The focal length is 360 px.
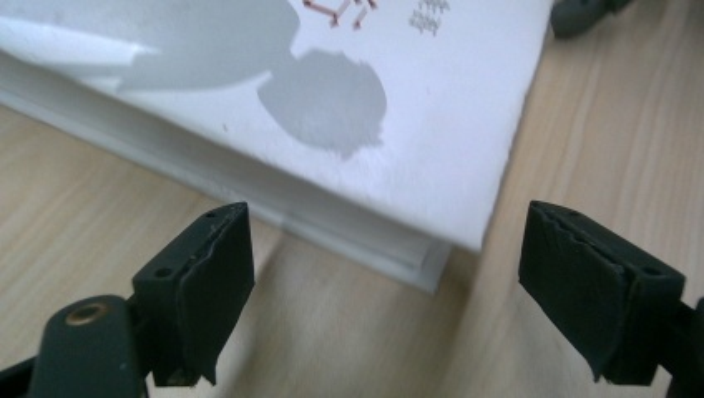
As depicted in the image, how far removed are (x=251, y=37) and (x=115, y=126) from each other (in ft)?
0.223

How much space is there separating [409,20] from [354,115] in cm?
3.9

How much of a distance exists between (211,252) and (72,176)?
0.091 m

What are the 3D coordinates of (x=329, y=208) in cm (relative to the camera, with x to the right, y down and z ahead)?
(-0.8, 0.3, 12.3)

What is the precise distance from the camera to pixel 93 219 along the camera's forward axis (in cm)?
12.1

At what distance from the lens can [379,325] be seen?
0.368ft

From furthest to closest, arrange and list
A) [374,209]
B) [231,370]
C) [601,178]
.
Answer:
[601,178]
[231,370]
[374,209]

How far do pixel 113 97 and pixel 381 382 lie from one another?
10.8 centimetres

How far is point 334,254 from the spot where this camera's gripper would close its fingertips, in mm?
20

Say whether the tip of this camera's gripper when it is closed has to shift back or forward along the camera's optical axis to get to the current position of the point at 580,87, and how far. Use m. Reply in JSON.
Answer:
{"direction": "forward", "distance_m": 0.042}

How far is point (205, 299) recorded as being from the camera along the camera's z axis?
0.070 m

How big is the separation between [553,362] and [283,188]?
102mm

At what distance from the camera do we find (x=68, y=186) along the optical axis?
126 mm

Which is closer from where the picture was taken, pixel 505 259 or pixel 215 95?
pixel 215 95

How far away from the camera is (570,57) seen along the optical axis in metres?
0.163

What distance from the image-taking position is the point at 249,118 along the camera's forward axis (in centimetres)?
9.0

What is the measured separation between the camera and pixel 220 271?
0.253 feet

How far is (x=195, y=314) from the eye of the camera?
0.216 ft

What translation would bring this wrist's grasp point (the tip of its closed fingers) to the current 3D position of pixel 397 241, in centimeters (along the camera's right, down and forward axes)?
(0.6, 0.7, 0.9)

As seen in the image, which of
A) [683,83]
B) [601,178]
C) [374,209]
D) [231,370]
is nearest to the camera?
[374,209]

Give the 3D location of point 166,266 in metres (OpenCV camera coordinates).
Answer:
(-0.034, 0.012, 0.066)

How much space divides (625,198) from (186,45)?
0.158 m

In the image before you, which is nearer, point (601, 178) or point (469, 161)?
point (469, 161)

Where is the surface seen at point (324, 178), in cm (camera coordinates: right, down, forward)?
(-0.6, -0.5, 8.5)

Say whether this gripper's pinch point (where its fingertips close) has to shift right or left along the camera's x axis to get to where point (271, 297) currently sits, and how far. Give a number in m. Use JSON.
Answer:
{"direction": "left", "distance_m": 0.035}

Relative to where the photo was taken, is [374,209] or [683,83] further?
[683,83]

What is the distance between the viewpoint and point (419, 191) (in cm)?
8.4
